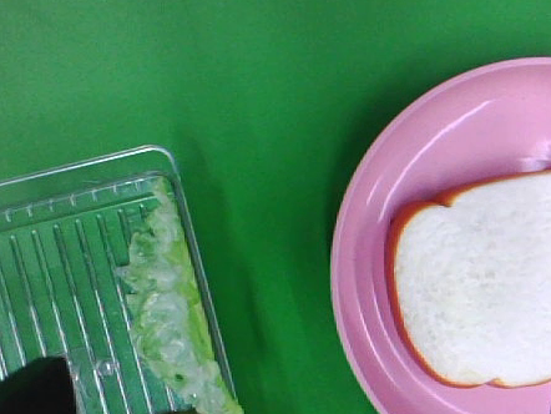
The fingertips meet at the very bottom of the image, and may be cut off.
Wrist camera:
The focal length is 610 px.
Please say whether the plate at (520,115) lies to the right of the robot's hand.
A: No
B: Yes
-> B: Yes
image from the wrist: is it up or down to get on the plate at (520,115)
A: up
B: down
-> A: up
how far do I still have to push forward to be even with the plate at (520,115)
A: 4.2 inches
B: 1.0 inches
C: 2.1 inches
D: 8.3 inches
-> D: 8.3 inches
